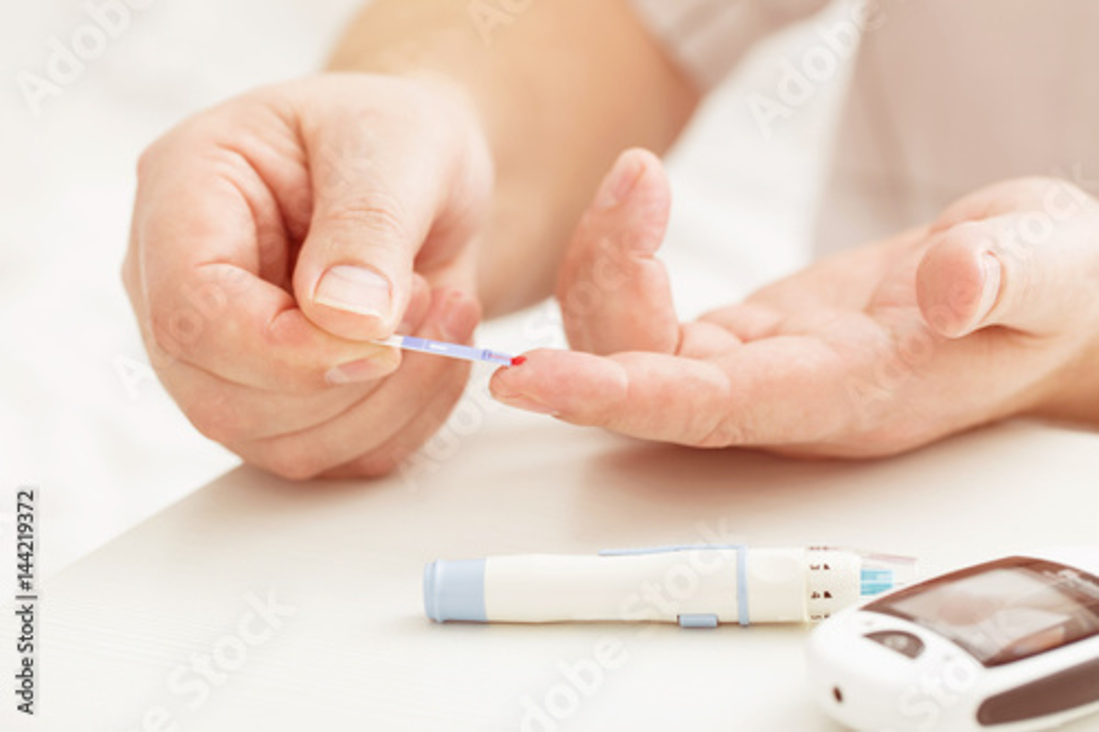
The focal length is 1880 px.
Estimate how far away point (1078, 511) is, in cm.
44.0
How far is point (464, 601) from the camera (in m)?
0.40
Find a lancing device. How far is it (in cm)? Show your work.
Position in the image: (662, 585)
Endpoints: (425, 594), (913, 577)
Apparent span = √((913 − 425)² + (594 − 577)²) = 488 px
True span ≈ 10.3 cm
Depth = focal length × true span ÷ apparent span = 1880 × 10.3 ÷ 488 = 39.7 cm
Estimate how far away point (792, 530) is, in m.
0.44
